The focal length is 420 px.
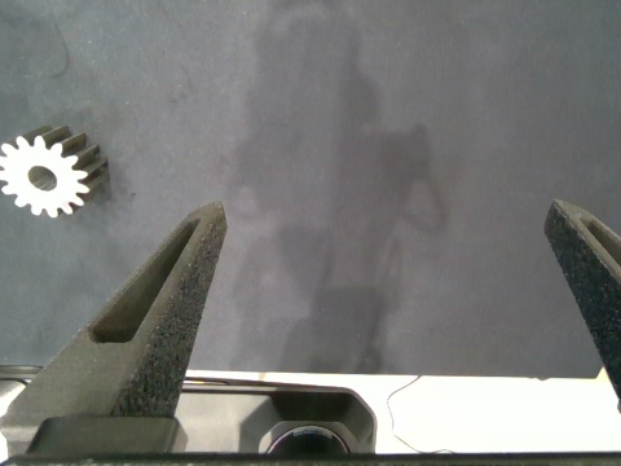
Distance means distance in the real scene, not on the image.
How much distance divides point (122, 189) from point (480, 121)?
250 mm

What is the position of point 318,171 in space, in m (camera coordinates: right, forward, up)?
(0.007, 0.294, 0.043)

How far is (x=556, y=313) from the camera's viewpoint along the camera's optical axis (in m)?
0.356

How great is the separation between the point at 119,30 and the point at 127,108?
4.4cm

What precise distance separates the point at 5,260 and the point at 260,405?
0.848 feet

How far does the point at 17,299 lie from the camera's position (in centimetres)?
33.2

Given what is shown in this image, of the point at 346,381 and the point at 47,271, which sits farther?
the point at 346,381

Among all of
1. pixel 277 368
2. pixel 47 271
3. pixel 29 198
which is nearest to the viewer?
pixel 29 198

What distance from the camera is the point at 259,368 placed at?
372mm

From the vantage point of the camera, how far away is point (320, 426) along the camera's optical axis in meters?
0.429

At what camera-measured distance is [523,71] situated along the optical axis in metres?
0.267

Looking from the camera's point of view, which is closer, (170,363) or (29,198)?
(170,363)

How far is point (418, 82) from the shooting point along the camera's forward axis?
0.269m

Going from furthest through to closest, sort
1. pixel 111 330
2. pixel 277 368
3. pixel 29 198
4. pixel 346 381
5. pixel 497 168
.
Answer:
pixel 346 381 > pixel 277 368 > pixel 497 168 > pixel 29 198 > pixel 111 330

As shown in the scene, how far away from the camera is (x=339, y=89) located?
27.1 centimetres

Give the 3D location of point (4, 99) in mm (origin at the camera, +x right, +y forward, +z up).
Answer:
(-184, 270, 81)

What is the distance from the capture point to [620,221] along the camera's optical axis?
0.317m

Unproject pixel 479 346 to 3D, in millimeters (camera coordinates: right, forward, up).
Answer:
(154, 370, -103)

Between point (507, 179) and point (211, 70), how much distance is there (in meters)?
0.218

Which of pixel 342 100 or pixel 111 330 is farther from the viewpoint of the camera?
pixel 342 100

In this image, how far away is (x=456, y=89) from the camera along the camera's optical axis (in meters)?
0.272

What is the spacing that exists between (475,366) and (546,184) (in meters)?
0.182

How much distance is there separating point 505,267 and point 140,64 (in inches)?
11.89
